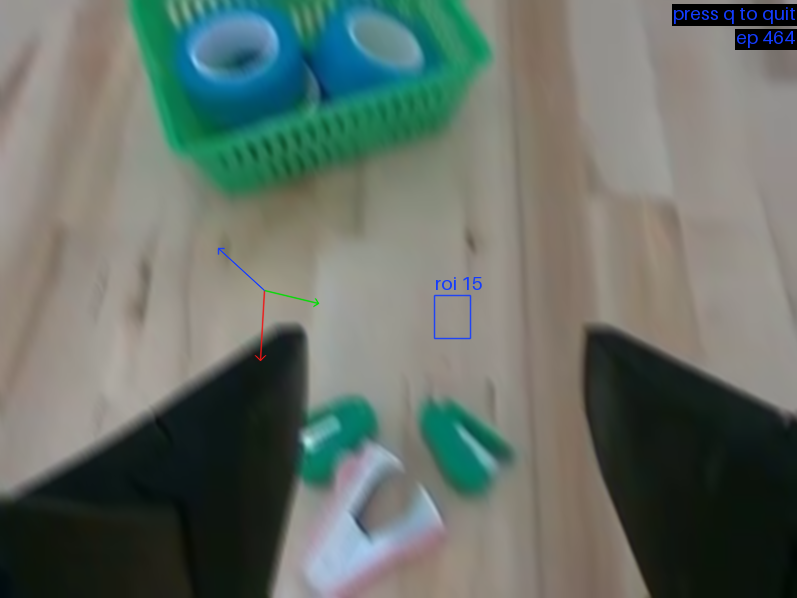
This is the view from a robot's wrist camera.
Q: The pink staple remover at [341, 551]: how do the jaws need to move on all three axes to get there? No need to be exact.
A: 1 inch to the left; 6 inches down; 4 inches forward.
